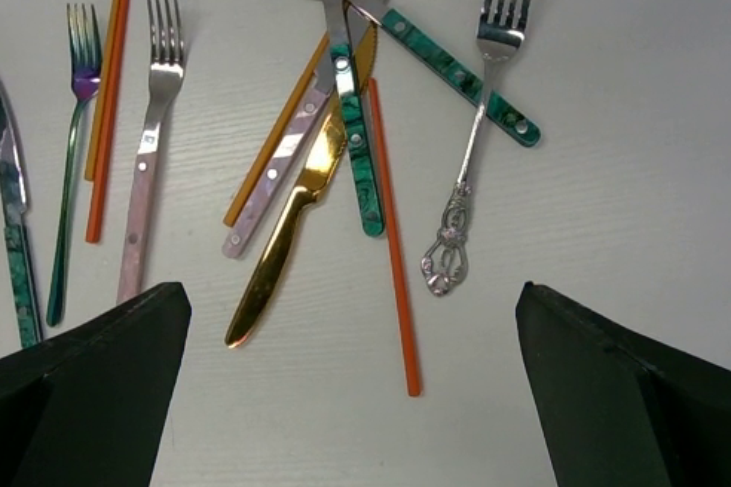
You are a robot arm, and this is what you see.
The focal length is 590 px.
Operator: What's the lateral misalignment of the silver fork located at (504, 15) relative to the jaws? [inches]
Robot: 3 inches to the right
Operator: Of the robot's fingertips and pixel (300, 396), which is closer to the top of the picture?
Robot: the robot's fingertips
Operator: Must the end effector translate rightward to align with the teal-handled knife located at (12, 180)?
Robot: no
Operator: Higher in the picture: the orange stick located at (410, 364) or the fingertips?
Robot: the fingertips
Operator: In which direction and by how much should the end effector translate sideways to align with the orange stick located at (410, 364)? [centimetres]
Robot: 3 centimetres to the right
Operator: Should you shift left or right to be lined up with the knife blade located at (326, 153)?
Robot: left
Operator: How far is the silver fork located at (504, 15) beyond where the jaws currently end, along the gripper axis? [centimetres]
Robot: 22 centimetres
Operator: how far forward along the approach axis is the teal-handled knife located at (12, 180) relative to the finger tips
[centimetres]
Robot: 19 centimetres
